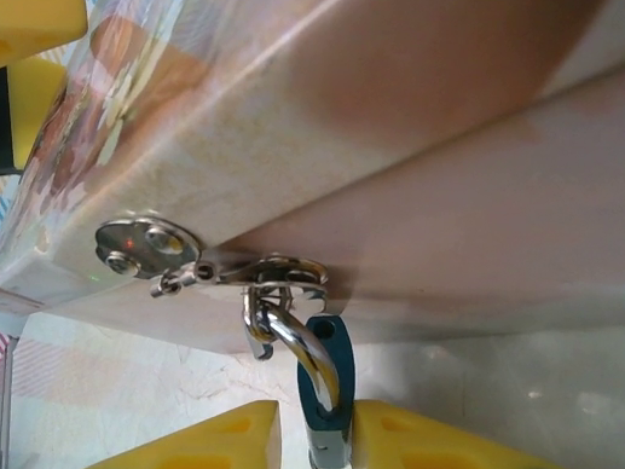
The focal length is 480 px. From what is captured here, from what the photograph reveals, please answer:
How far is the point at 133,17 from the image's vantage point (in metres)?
0.091

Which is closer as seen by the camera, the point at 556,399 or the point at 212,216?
the point at 212,216

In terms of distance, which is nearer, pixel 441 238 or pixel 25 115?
pixel 441 238

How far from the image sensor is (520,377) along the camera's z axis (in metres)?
0.097

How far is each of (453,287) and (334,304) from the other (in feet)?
0.084

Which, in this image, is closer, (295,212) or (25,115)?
(295,212)

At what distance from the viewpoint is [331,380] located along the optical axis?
0.085 meters

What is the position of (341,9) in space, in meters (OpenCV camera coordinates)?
(0.002, -0.017, 0.036)

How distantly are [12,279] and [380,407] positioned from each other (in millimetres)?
80

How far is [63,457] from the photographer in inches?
11.63

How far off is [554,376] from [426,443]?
3.7 cm

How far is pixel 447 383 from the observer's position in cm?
10.9

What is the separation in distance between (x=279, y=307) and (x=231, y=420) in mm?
21

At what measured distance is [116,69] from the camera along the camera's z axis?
86mm

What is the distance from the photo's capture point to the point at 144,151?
0.053 meters

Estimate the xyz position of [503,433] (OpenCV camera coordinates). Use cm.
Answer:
(3.9, 4.0, 9.5)

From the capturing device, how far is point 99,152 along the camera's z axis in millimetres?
70

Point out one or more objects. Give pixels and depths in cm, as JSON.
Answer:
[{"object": "blue padlock", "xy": [327, 376], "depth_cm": 8.4}]
